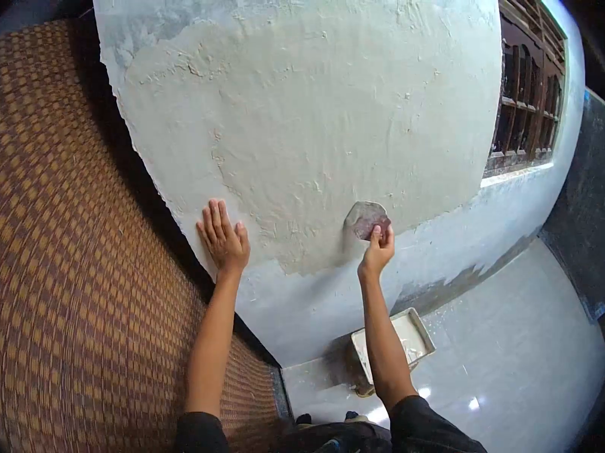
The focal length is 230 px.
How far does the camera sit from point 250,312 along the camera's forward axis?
2.510 ft

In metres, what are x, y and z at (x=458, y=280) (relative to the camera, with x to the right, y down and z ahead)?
(1.033, 0.343, 1.248)

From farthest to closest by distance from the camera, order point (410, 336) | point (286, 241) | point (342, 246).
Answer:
1. point (410, 336)
2. point (342, 246)
3. point (286, 241)

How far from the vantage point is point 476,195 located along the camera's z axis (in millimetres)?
688

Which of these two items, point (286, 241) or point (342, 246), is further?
point (342, 246)

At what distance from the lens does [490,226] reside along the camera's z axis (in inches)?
36.29

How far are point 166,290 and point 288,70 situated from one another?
554 mm

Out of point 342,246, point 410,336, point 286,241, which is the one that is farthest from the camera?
point 410,336

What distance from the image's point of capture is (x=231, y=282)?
0.47 m

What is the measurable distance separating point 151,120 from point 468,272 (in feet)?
5.60

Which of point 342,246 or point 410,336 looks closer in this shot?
point 342,246

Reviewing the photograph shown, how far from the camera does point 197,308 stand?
66.7cm

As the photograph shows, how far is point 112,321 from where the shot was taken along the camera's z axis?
0.25 m

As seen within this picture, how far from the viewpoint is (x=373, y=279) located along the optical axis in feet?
1.60

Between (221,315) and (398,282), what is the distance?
75.9 cm

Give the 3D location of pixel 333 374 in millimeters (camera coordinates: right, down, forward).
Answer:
(216, 961, 1282)

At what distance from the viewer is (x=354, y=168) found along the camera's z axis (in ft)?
1.55

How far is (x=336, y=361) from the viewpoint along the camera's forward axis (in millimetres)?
1360

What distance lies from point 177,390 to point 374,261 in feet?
1.72

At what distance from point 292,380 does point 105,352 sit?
139.0cm

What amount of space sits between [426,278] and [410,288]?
3.77 inches

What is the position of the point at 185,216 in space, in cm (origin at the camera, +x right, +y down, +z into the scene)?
(-24.2, -2.1, 43.9)
